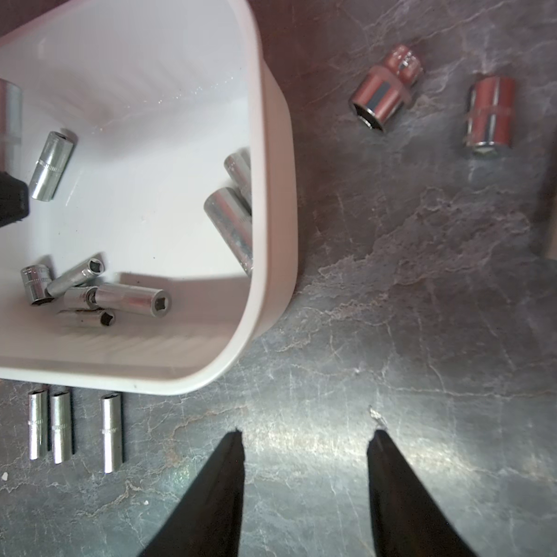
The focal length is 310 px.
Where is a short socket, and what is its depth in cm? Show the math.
Pixel: (35, 275)
Edges: (33, 265), (42, 303)
Size in pixels = √((42 - 33)² + (303 - 265)²) = 39 px
Physical size ≈ 2.9 cm
Depth = focal length · physical size / size in pixels = 310 · 2.9 / 39 = 23.1 cm
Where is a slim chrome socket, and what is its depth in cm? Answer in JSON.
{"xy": [141, 300], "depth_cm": 19.4}
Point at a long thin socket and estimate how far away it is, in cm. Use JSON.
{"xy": [116, 459], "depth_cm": 21.4}
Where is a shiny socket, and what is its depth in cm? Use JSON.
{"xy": [228, 211], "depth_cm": 16.9}
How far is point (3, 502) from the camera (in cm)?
26.9
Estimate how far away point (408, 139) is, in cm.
15.4
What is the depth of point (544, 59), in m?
0.135
